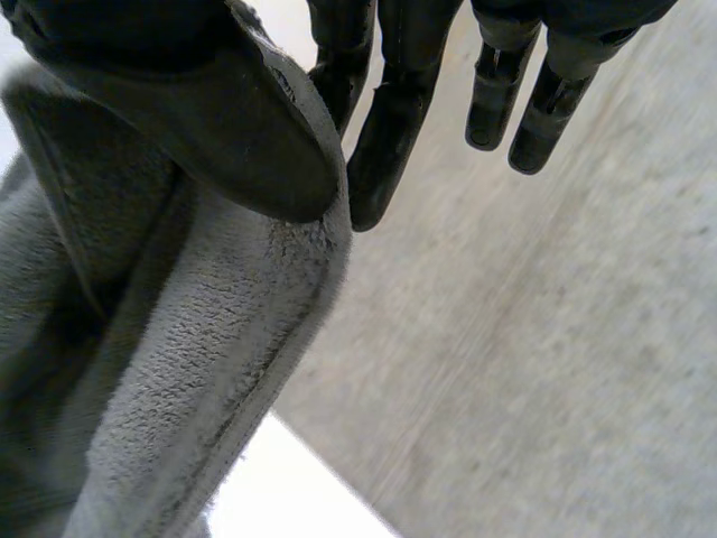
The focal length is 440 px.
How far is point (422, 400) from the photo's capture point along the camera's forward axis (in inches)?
26.63

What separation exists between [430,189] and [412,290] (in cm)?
18.1

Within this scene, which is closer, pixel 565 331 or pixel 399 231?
pixel 565 331

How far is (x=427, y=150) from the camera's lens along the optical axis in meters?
0.796

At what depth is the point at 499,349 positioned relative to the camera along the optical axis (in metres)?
0.644

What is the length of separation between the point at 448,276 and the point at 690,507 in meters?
0.406

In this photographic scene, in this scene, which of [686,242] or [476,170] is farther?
[476,170]

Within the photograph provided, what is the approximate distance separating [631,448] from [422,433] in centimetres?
27.0

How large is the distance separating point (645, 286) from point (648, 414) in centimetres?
16.2

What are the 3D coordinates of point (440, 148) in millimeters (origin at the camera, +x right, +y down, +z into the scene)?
(153, -208, 784)

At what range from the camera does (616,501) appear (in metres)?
0.530

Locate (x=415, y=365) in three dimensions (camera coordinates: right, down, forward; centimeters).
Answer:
(9.5, 15.9, 69.7)

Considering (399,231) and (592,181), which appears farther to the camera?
(399,231)

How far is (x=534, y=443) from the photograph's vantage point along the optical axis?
0.589 m

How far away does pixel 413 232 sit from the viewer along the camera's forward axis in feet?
2.504

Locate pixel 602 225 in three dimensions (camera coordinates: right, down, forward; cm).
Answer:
(35.1, -5.6, 62.3)

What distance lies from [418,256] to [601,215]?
27.8 cm

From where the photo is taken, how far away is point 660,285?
56.9 centimetres

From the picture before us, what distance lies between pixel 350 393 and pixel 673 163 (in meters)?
0.587

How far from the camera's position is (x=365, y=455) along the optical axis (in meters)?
0.696

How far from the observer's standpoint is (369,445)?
69.7 cm
